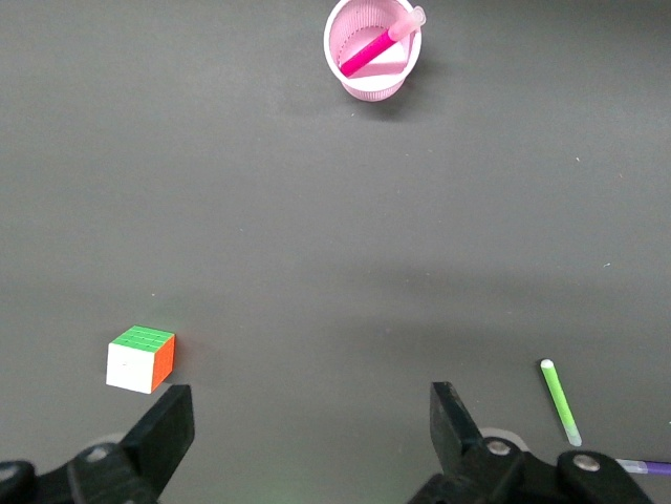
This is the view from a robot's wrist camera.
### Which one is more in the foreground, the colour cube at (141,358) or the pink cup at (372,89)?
That would be the pink cup.

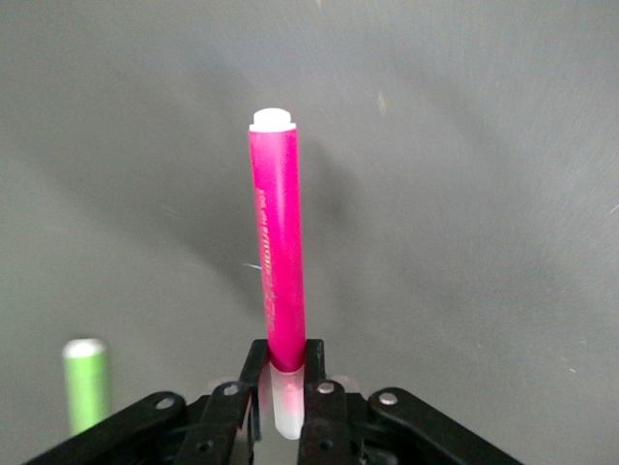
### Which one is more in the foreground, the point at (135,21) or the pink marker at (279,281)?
That would be the pink marker at (279,281).

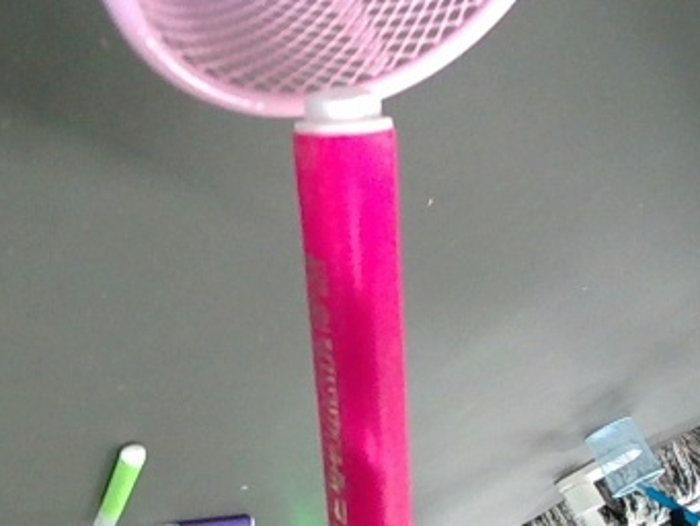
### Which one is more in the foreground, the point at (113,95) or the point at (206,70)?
That would be the point at (206,70).

